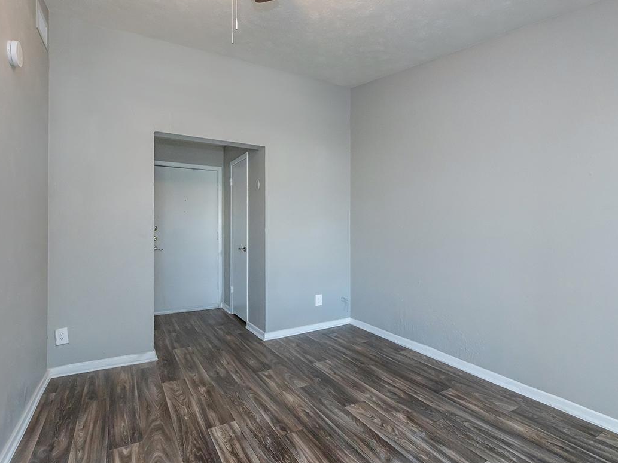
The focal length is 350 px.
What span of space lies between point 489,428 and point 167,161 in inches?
172

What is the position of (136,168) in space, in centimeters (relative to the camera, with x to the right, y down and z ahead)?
(-147, -54, 297)

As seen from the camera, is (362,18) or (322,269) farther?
(322,269)

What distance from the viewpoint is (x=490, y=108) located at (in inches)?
108

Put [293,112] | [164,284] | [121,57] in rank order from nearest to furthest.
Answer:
1. [121,57]
2. [293,112]
3. [164,284]

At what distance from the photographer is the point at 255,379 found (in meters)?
2.75

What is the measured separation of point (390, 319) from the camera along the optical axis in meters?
3.63

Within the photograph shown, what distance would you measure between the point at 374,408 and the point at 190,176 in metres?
3.70

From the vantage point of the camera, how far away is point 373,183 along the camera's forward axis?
3.81m

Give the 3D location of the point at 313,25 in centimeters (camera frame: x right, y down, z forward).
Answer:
(4, -160, 267)

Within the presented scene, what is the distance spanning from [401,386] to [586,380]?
1.19 m

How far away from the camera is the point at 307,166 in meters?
3.84

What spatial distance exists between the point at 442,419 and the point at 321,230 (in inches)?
88.4

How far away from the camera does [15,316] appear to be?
6.39 feet

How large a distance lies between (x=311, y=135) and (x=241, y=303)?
2.19m

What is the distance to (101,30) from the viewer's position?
9.25 feet

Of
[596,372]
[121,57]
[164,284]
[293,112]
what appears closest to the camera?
[596,372]

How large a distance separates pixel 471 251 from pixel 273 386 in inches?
76.2

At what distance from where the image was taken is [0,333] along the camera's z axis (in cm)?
173

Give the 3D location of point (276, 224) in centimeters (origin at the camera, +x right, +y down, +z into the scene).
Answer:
(-34, -7, 366)

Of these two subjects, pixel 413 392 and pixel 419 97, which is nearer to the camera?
pixel 413 392

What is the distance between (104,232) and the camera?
2852mm
